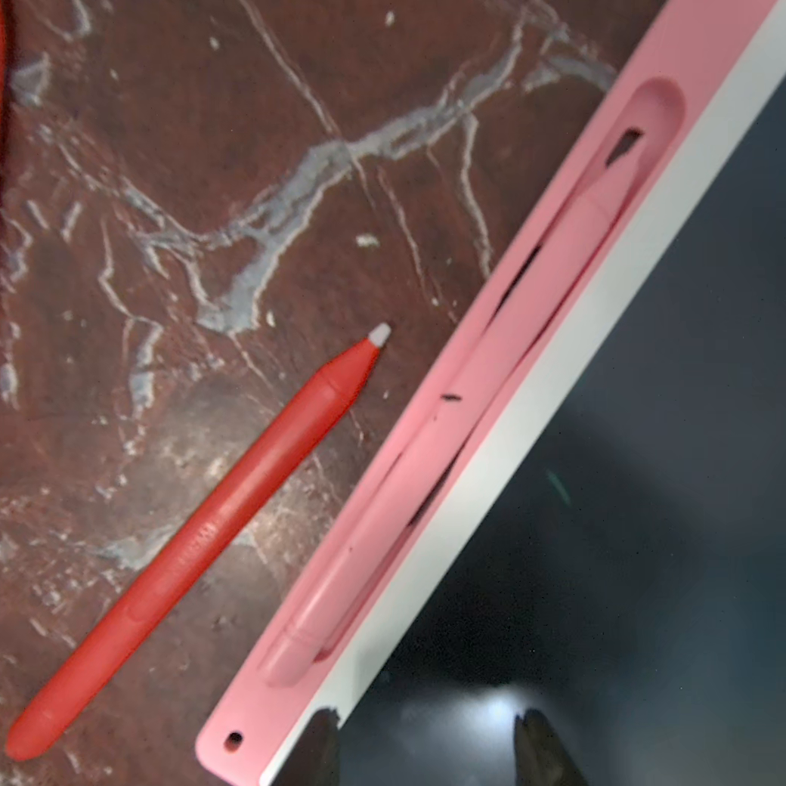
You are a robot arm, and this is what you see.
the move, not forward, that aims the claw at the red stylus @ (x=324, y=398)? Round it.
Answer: left by 2 cm, then up by 5 cm
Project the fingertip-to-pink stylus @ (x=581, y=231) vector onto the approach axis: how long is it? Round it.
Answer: 4 cm
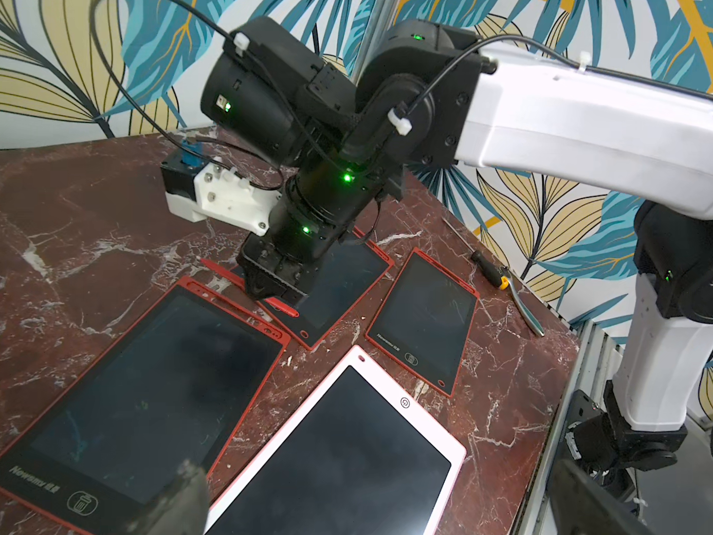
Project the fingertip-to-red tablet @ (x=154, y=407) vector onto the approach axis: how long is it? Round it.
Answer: 18 cm
